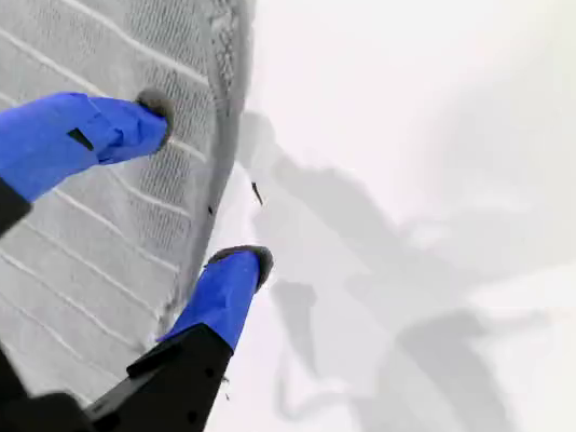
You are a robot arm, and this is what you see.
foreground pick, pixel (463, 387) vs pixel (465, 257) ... Pixel (465, 257)
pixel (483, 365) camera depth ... 140 millimeters
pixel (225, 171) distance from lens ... 151 millimeters
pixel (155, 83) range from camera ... 144 millimeters
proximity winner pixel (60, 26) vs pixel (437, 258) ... Pixel (437, 258)
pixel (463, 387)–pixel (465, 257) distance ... 46 millimeters
